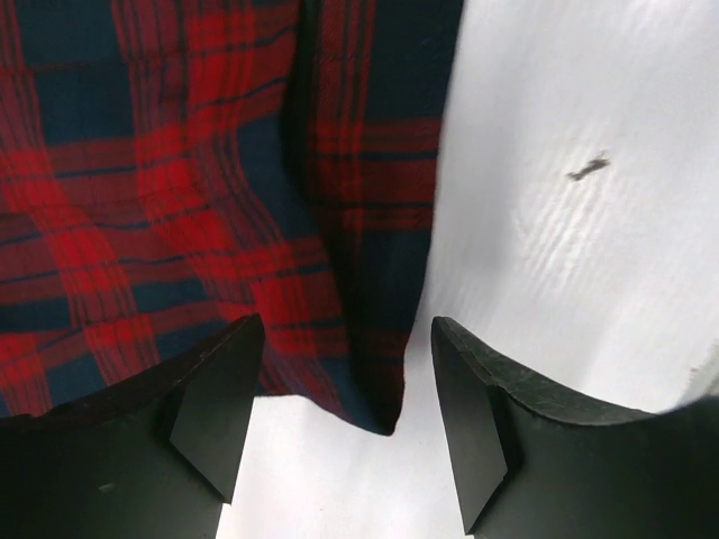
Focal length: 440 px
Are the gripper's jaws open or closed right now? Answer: The gripper is open, with a clear gap between its jaws.
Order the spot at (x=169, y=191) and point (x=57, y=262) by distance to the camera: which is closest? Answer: spot at (x=169, y=191)
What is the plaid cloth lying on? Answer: The plaid cloth is lying on a white surface.
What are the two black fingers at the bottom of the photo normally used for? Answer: They are normally used for grasping and holding objects.
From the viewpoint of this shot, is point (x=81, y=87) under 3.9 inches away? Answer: nope
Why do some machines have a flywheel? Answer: A flywheel stores rotational energy and helps keep a machine's speed steady.
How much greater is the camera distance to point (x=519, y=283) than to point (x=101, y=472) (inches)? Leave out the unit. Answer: 4.2
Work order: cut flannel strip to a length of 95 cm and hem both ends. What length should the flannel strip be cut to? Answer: 95 cm
